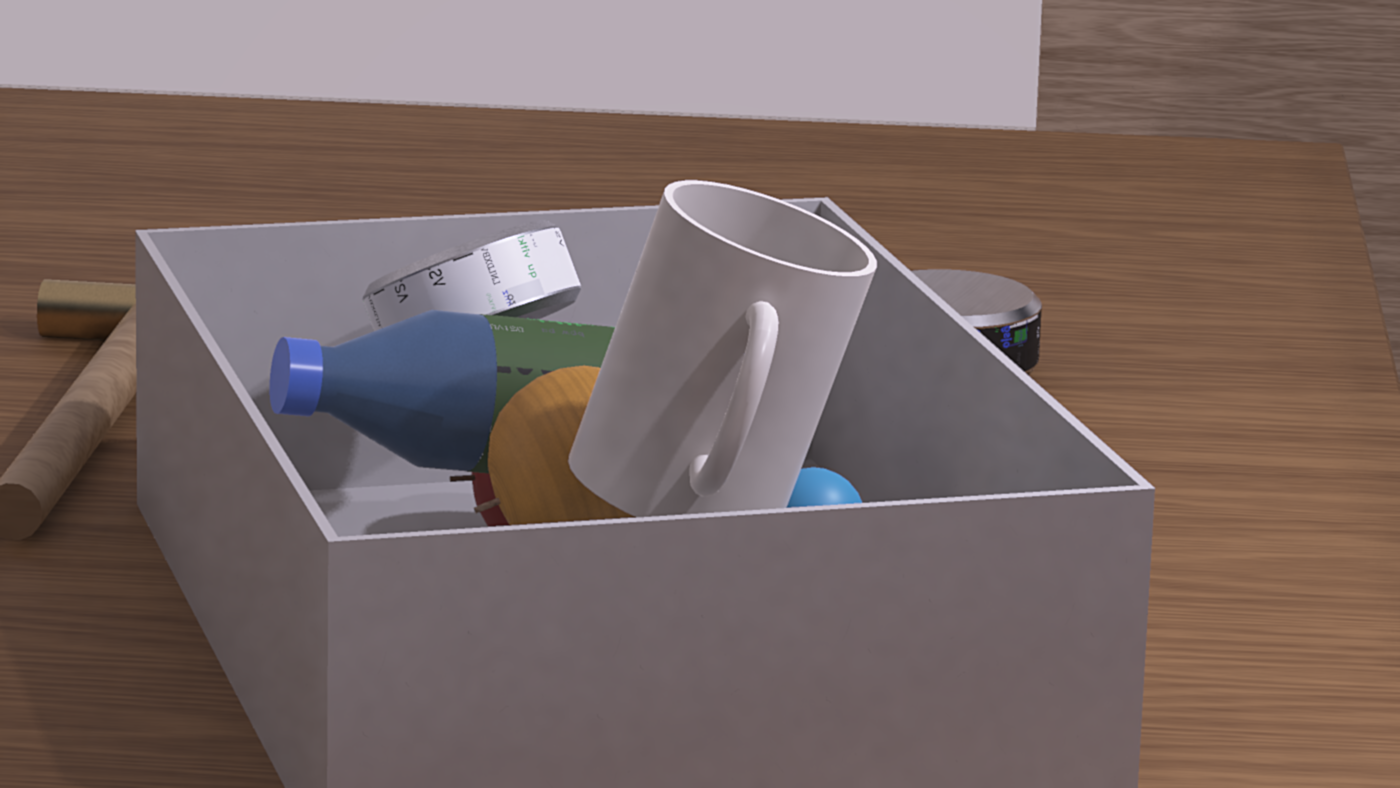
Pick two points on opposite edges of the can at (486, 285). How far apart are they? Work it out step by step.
Real span ≈ 8.4 cm
Edges: (372, 324), (570, 258)
Span in pixels = √((570 - 372)² + (324 - 258)²) = 209 px
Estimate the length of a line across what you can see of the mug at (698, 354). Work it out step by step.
Real span ≈ 8.1 cm
Edges: (616, 325), (825, 401)
Span in pixels = √((825 - 616)² + (401 - 325)²) = 222 px
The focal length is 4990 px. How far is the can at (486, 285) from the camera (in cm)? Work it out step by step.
Distance from the camera = focal length · real span / span in pixels = 4990 · 8.4 / 209 = 200.6 cm
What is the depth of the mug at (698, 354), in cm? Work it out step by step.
Distance from the camera = focal length · real span / span in pixels = 4990 · 8.1 / 222 = 182.1 cm
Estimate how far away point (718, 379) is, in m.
1.787
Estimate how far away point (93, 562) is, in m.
2.030
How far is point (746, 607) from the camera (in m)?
1.748
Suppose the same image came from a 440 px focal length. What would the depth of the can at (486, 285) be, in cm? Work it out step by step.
Distance from the camera = focal length · real span / span in pixels = 440 · 8.4 / 209 = 17.7 cm
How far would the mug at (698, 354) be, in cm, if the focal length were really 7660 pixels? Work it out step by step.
Distance from the camera = focal length · real span / span in pixels = 7660 · 8.1 / 222 = 279.5 cm
